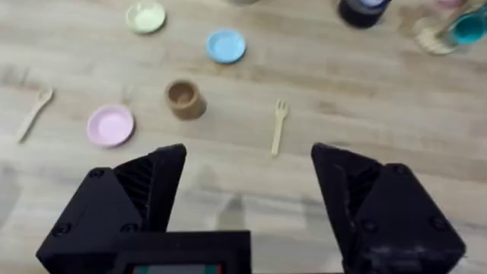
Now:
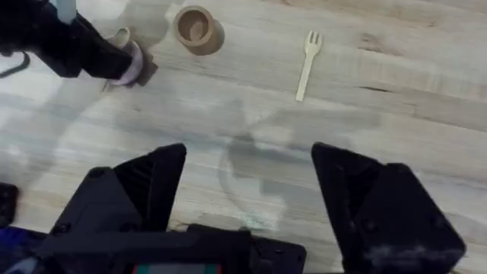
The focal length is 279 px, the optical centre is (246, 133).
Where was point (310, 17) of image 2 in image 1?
[276, 90]
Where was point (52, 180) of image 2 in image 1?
[19, 247]
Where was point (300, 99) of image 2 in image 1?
[275, 152]
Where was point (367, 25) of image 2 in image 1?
[322, 95]
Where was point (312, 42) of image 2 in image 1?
[280, 108]
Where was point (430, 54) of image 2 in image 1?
[376, 115]
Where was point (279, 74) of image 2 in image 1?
[255, 134]
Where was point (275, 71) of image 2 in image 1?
[251, 132]
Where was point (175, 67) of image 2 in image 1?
[163, 130]
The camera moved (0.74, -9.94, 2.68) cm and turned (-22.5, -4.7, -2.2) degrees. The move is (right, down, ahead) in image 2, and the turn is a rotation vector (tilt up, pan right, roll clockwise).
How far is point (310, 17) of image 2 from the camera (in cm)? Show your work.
Match in image 1: (276, 90)
Lens distortion: small
Without the rotation = (276, 90) rotated by (22.5, 4.7, 2.2) degrees = (311, -36)
Shift in y = -36 - 17 = -53 px
Pixels from centre = -36 - 133 = -169 px
Depth = (focal length * move down - pixels from centre * move ahead) / shift = (279 * (-9.94) - (-169) * 2.68) / (-53) = (-2773.26 - (-452.92)) / (-53) = -2320.34 / (-53) = 43.8 cm
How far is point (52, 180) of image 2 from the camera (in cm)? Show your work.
Match in image 1: (19, 247)
Lens distortion: small
Without the rotation = (19, 247) rotated by (22.5, 4.7, 2.2) degrees = (66, 122)
Shift in y = 122 - 180 = -58 px
Pixels from centre = 122 - 133 = -11 px
Depth = (focal length * move down - pixels from centre * move ahead) / shift = (279 * (-9.94) - (-11) * 2.68) / (-58) = (-2773.26 - (-29.48)) / (-58) = -2743.78 / (-58) = 47.3 cm
